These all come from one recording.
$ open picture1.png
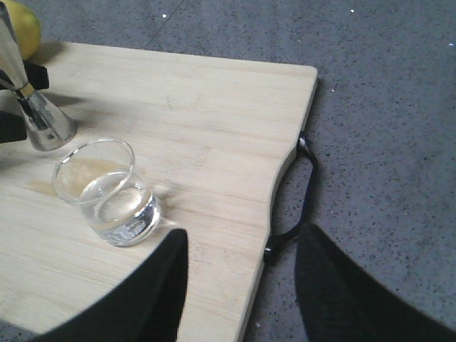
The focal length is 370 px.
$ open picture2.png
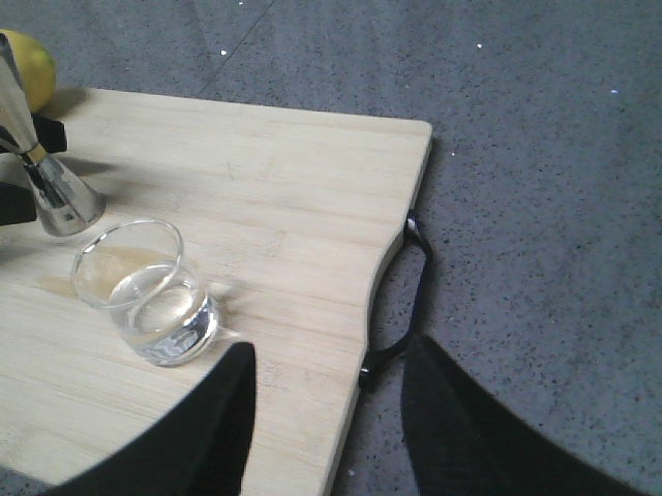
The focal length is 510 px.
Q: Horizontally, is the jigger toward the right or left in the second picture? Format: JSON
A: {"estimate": "left"}
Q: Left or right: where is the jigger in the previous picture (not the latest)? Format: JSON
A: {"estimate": "left"}
